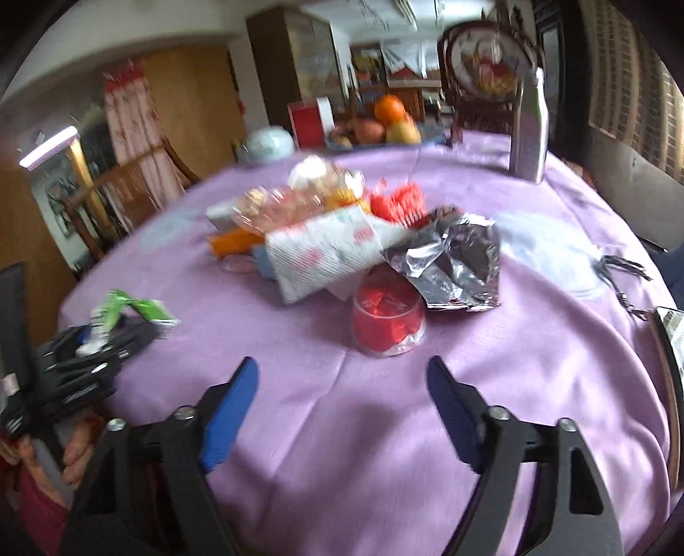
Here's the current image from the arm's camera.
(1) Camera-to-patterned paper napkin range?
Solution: Approx. 16.2 centimeters.
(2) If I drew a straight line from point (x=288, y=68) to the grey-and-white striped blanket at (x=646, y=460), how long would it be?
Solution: I don't see a grey-and-white striped blanket.
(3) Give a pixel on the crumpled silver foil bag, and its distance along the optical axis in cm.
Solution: (x=452, y=265), 13.2 centimeters
